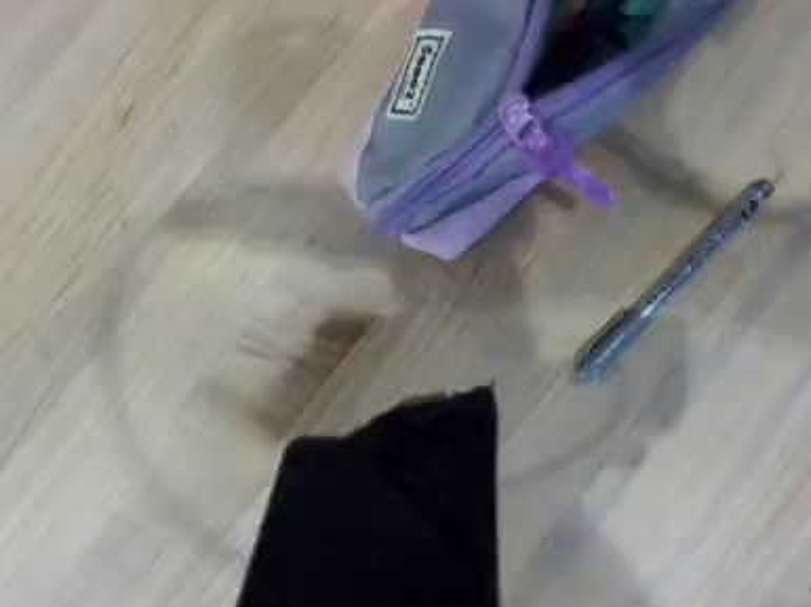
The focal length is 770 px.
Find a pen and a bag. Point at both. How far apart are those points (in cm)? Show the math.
Pen: pixel (677, 281), depth ≈ 39.7 cm
Bag: pixel (506, 93), depth ≈ 28.7 cm
Difference across the image ≈ 10.8 cm
Depth difference = 39.7 - 28.7 = 11.0 cm
Straight-line distance = √(difference across the image² + depth difference²) = √(10.8² + 11.0²) = 15.4 cm
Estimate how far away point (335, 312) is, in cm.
37.4
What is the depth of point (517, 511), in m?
0.397
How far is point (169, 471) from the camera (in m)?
0.366
